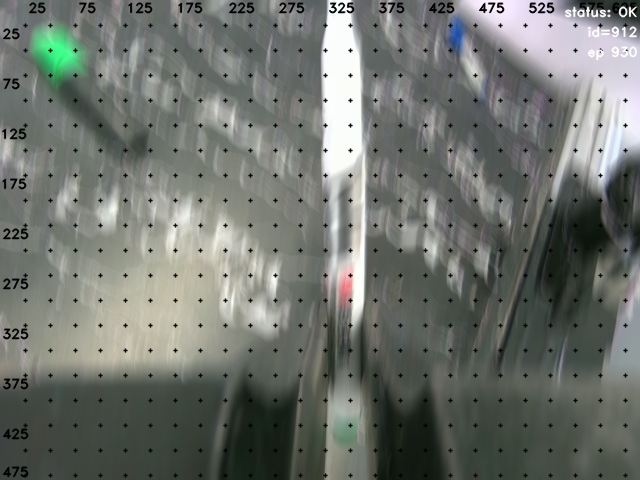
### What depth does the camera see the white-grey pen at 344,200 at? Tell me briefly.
Its depth is about 9.9 centimetres.

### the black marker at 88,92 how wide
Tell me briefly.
About 2.8 centimetres.

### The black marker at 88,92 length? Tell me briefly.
Maybe 11.3 centimetres.

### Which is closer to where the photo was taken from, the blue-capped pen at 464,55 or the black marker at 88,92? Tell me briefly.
I'd say the black marker.

